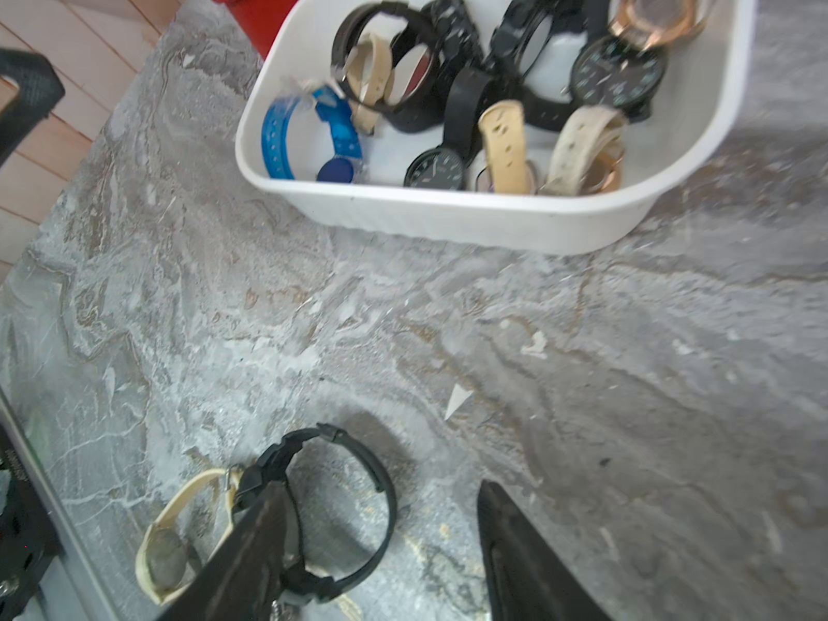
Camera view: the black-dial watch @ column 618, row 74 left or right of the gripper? right
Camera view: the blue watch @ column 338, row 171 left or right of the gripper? left
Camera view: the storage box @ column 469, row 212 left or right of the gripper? right
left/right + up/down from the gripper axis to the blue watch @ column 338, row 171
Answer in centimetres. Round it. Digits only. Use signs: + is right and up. [-3, 6]
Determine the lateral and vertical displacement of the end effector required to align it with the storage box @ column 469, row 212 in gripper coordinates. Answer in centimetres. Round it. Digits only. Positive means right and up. [4, 5]
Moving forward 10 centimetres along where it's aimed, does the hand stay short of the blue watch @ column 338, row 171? yes
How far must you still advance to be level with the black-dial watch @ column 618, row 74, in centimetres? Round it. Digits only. 13
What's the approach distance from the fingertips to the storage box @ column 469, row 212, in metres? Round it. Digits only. 0.09
